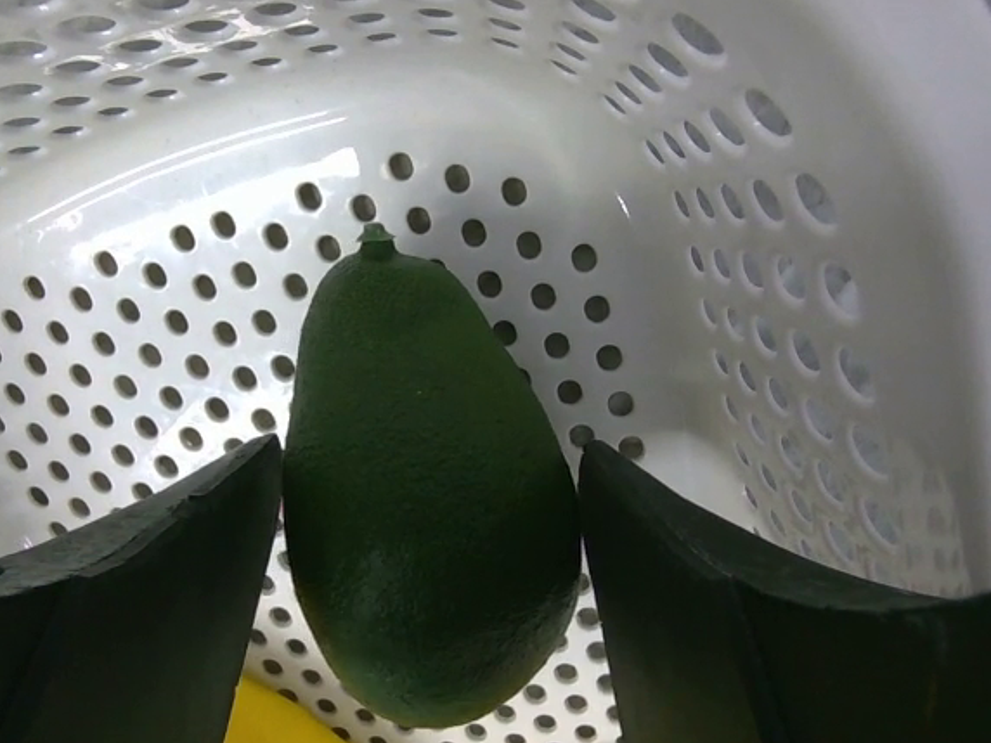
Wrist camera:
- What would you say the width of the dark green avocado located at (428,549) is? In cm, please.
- 5.4cm
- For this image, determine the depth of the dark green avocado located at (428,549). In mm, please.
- The dark green avocado located at (428,549) sits about 109mm away.
